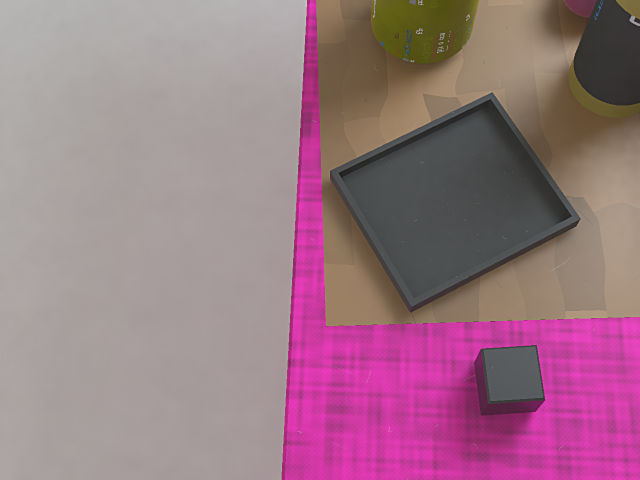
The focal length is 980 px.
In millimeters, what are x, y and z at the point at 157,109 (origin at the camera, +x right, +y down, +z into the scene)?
(-236, -189, 1422)

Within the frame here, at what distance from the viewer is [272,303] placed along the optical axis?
130.5cm

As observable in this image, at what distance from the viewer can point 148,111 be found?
4.661 feet

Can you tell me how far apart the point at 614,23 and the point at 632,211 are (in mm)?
115

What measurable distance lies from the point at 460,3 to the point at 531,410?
0.772ft

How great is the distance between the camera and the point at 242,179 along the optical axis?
1376 mm

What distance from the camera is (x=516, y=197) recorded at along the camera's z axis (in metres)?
0.586

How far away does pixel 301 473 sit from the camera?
529 millimetres

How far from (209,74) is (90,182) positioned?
0.237 meters

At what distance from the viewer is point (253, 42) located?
4.802 feet

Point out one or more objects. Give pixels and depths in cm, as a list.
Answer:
- cube (509, 380): 51.6 cm

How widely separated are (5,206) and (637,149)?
0.992m

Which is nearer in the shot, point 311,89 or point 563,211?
point 563,211

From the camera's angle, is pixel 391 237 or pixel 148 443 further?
pixel 148 443

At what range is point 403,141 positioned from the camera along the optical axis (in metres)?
0.593

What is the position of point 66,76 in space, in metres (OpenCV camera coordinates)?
(-0.374, -0.241, 1.446)

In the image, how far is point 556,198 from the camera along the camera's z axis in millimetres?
581

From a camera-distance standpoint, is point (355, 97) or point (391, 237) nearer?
point (391, 237)
